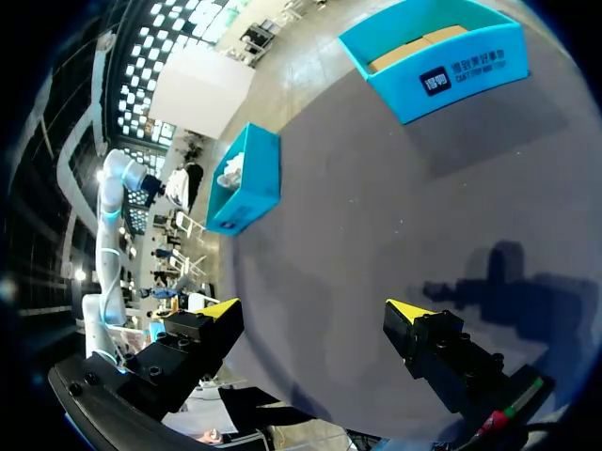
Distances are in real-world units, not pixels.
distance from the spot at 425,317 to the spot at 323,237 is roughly 37.5 cm
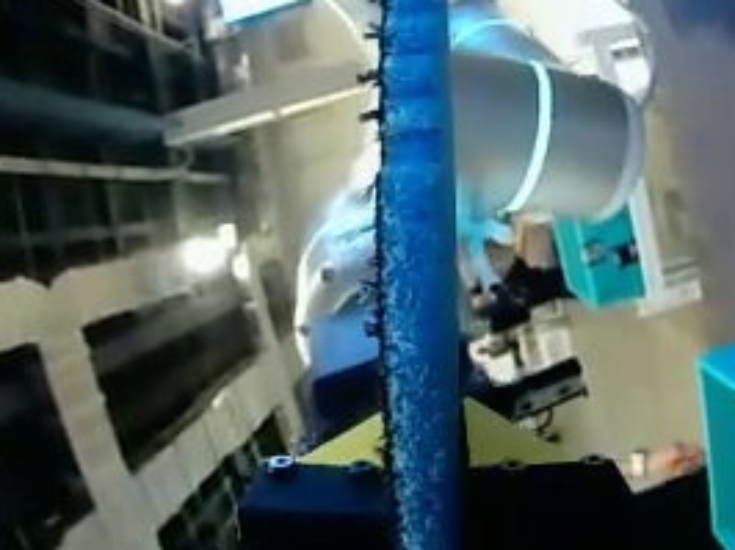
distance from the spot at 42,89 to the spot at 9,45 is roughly 59.8 cm
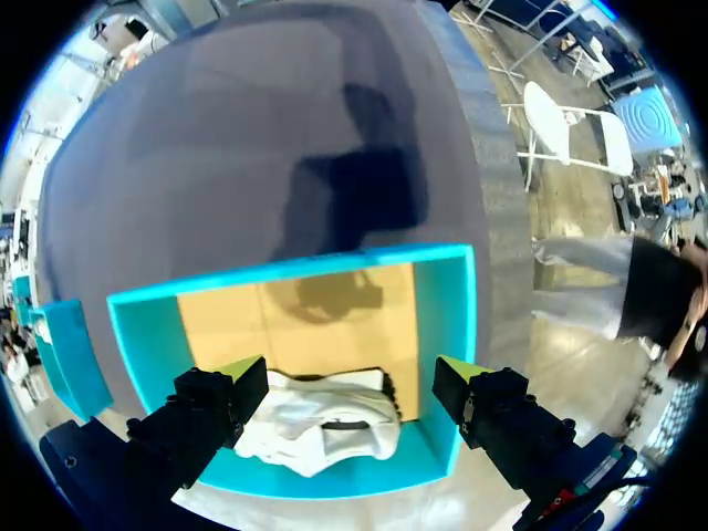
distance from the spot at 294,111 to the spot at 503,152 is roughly 34.7 cm
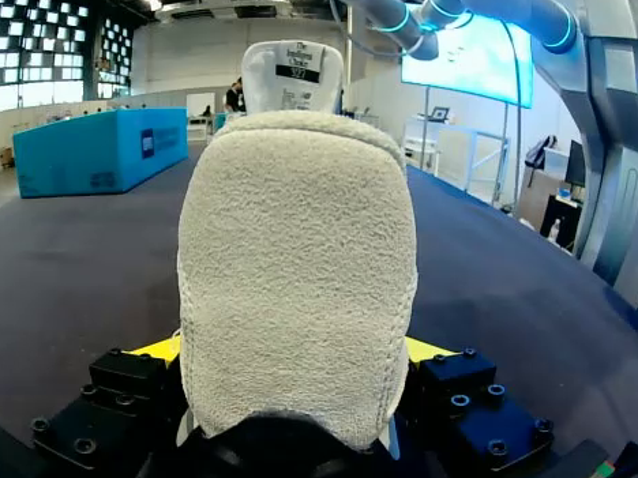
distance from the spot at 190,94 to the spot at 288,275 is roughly 742.7 cm
